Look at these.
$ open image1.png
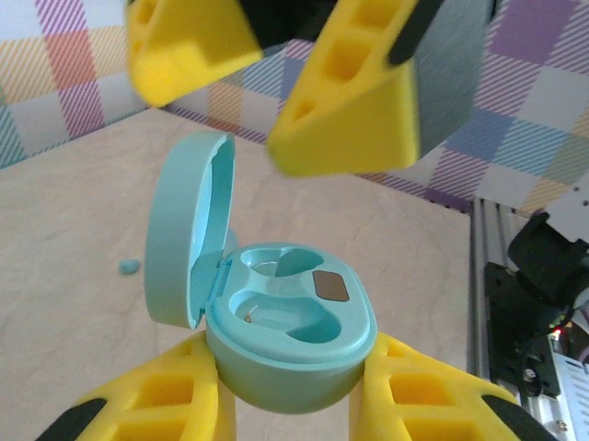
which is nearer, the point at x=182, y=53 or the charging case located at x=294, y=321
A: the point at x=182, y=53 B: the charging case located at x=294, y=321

B

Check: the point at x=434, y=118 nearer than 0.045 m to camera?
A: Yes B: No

B

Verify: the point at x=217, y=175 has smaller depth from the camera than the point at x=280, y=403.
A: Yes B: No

B

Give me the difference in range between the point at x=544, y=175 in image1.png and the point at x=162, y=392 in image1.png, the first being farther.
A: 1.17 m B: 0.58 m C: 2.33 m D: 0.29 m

B

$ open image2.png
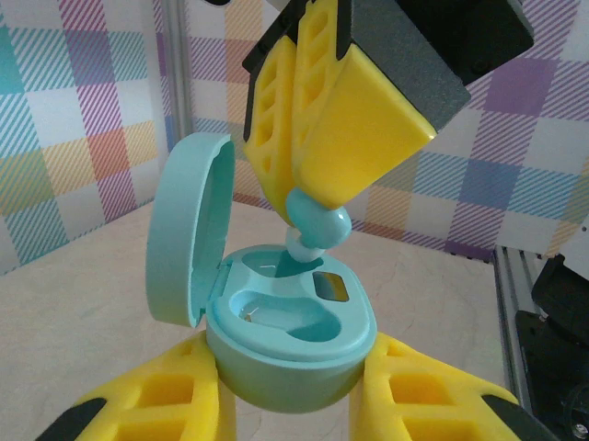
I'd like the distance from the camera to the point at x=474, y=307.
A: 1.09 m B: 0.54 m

B

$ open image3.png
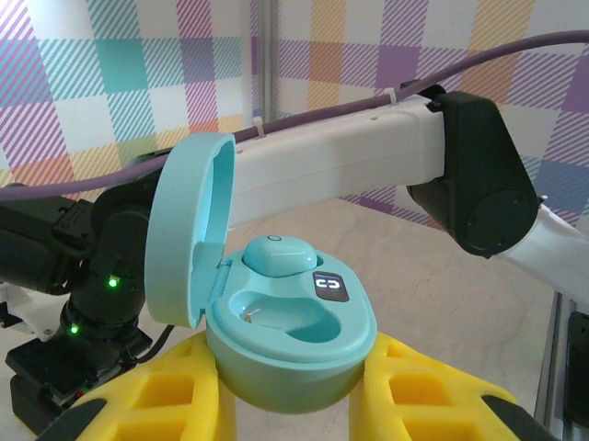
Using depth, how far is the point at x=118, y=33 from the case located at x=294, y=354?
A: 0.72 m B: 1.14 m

A

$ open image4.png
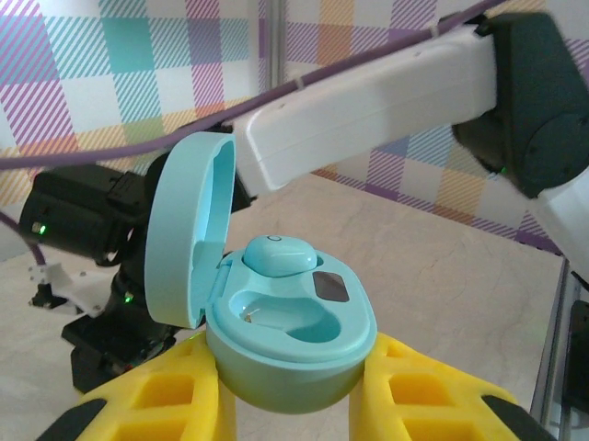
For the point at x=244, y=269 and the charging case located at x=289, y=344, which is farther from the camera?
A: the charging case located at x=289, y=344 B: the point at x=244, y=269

B

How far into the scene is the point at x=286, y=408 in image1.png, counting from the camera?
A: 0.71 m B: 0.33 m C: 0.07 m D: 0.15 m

C

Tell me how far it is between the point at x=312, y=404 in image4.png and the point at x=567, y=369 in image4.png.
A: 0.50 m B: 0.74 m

A

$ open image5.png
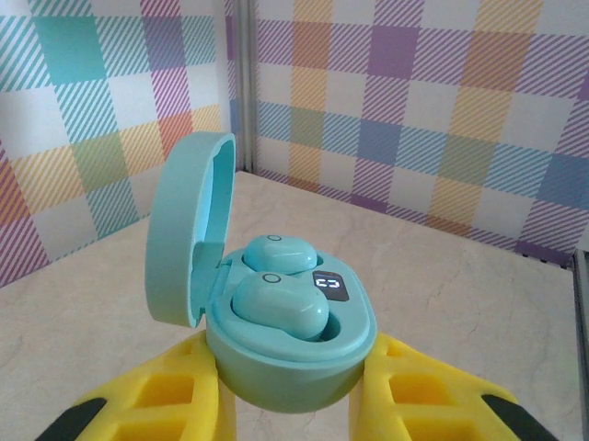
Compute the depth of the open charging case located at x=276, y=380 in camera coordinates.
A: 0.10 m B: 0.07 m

B

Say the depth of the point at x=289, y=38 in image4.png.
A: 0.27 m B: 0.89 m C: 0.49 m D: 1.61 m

B

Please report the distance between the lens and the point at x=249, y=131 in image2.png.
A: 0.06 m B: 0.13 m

B

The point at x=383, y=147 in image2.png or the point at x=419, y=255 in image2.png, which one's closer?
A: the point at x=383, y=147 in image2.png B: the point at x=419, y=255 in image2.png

A

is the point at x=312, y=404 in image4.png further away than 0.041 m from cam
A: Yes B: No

A

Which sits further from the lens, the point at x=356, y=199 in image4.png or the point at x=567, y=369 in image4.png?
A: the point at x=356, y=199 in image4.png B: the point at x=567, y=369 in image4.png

A

